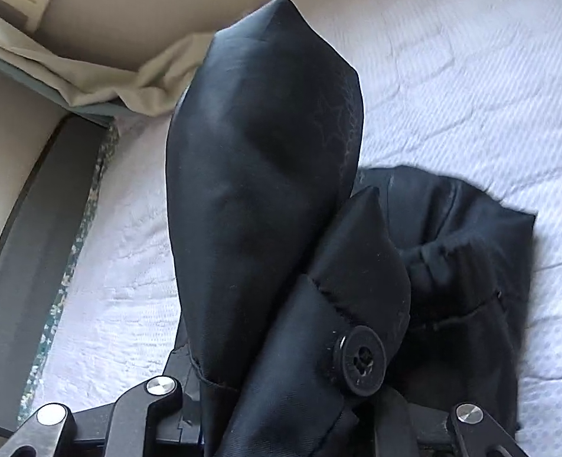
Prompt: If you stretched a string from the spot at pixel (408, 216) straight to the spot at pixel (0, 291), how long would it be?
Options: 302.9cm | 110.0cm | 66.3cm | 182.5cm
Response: 110.0cm

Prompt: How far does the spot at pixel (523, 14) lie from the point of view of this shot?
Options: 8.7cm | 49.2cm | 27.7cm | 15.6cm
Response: 27.7cm

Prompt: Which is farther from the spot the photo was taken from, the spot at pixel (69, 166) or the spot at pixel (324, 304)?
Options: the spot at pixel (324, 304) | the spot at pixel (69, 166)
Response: the spot at pixel (69, 166)

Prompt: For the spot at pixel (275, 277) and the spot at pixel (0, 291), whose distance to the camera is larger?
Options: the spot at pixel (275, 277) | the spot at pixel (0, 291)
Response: the spot at pixel (0, 291)

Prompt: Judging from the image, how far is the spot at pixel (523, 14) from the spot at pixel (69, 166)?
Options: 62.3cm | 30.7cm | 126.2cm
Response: 126.2cm

